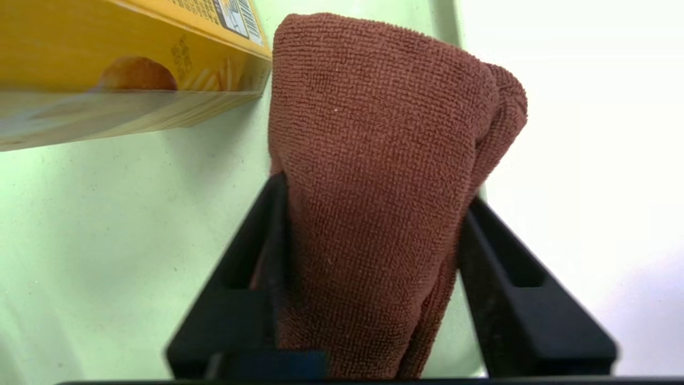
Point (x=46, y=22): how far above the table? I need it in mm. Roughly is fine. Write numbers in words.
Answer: one hundred eight millimetres
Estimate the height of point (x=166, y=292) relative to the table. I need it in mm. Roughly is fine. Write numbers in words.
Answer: zero millimetres
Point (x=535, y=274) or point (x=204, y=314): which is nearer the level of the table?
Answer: point (x=535, y=274)
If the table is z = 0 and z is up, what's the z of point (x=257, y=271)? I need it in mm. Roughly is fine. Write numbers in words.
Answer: seventy-three millimetres
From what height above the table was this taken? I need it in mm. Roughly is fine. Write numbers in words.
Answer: one hundred fifty-six millimetres
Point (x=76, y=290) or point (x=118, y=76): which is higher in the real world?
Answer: point (x=118, y=76)
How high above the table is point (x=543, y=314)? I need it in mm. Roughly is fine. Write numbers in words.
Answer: eighty-four millimetres
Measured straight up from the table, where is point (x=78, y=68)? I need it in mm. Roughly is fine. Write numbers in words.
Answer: one hundred two millimetres
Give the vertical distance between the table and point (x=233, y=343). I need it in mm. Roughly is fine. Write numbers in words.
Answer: ninety-eight millimetres
